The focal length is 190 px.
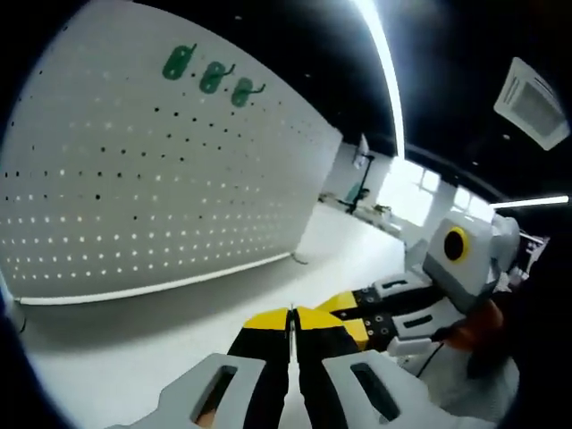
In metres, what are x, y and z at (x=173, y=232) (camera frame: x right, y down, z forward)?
(-0.161, 0.020, 0.231)

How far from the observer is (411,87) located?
1.912 meters

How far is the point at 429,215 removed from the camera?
386.4cm

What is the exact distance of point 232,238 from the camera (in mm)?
333

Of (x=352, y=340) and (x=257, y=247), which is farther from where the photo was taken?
(x=257, y=247)

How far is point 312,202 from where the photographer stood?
1.697ft

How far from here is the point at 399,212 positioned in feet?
14.047

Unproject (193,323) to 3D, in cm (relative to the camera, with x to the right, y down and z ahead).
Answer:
(-13.5, 14.8, 21.4)

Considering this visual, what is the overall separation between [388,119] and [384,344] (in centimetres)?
427.2

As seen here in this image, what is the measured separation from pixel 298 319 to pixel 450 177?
5.547m

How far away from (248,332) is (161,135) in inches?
8.26

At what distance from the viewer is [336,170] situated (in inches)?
198.01

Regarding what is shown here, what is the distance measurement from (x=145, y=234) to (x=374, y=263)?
79.9 cm

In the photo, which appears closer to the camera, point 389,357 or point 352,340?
point 352,340

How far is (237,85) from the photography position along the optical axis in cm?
20.1

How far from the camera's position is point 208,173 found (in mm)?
239

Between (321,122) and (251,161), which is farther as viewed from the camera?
(321,122)
